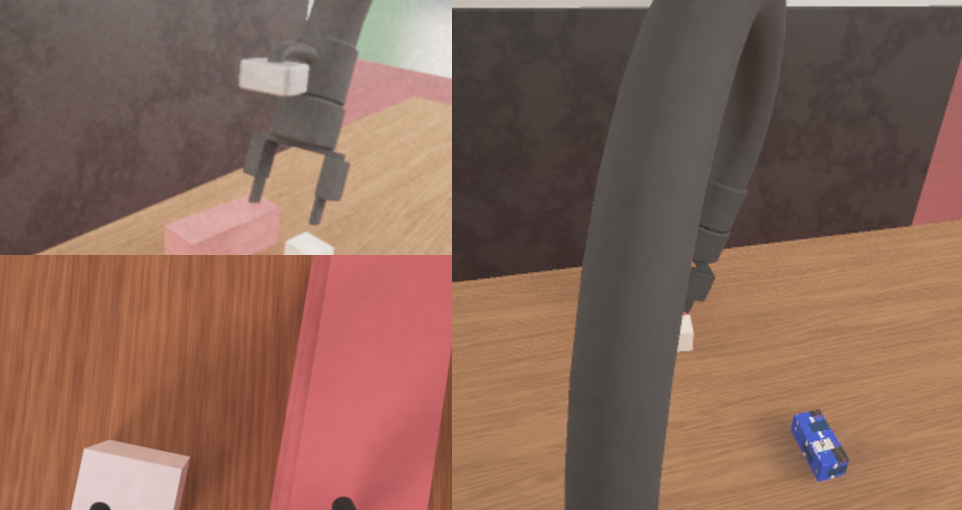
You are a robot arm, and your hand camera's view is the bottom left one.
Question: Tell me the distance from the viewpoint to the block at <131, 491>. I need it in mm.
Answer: 144mm.

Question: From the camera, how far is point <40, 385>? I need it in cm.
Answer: 17.7cm.

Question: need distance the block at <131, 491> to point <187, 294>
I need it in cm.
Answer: 8.1cm.

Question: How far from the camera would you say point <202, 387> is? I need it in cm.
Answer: 17.6cm.

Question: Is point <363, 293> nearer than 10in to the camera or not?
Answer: Yep.

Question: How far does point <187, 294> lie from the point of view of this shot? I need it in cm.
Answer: 17.7cm.

